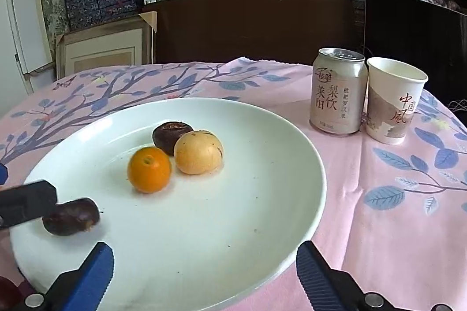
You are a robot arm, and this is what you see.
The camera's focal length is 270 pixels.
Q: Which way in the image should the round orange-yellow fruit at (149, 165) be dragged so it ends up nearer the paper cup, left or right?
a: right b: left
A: a
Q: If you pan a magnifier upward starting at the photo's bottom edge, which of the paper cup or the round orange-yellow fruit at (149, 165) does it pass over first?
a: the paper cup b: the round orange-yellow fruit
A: b
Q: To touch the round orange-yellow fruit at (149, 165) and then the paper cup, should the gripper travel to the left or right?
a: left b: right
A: b
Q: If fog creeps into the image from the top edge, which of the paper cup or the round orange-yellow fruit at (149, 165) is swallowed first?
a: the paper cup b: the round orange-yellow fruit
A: a
